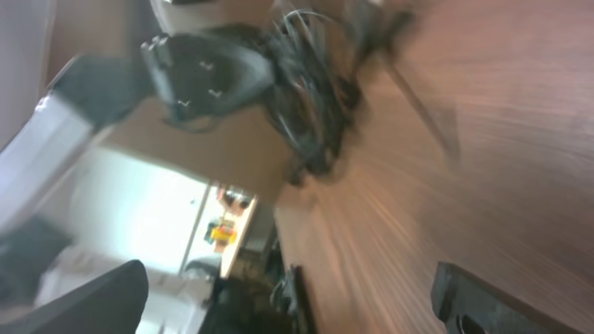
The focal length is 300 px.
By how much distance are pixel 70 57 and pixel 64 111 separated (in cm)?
69.2

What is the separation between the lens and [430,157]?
0.327 metres

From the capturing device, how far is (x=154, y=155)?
0.897 meters

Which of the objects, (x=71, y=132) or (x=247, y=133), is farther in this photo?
(x=247, y=133)

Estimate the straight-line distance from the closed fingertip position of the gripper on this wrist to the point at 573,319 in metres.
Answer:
0.180

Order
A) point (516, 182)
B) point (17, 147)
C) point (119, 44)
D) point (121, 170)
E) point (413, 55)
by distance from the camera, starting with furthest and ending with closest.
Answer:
point (121, 170)
point (119, 44)
point (413, 55)
point (17, 147)
point (516, 182)

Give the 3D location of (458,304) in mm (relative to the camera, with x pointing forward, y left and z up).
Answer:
(82, -45, -38)

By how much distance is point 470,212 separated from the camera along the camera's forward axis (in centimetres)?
25.4

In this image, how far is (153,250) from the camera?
2658 mm

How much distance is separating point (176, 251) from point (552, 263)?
2.855m

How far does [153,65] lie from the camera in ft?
0.745

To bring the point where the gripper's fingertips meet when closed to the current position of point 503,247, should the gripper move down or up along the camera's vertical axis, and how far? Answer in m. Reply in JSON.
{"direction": "down", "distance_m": 0.024}

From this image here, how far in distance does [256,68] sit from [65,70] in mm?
212

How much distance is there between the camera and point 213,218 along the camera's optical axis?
8.170 ft

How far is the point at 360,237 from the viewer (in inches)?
16.17

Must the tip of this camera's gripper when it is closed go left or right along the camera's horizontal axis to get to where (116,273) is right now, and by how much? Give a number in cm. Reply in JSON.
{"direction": "left", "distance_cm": 4.7}

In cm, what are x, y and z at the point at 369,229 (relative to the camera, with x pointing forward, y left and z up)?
(39.5, -9.9, -8.3)

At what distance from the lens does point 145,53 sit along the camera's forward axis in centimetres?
22.5

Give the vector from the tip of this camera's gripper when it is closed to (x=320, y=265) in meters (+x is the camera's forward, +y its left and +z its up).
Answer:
(0.408, -0.045, -0.132)

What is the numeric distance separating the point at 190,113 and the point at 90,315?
0.636ft

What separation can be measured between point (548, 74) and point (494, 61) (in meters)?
0.064

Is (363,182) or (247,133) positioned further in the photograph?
(247,133)

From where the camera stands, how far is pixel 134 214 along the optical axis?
8.414 ft

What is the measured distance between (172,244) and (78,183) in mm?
911

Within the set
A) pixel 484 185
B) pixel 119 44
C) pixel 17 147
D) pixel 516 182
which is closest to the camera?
pixel 516 182

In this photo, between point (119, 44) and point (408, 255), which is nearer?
point (408, 255)

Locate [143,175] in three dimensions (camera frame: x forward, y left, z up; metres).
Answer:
(2.493, 1.253, -0.079)
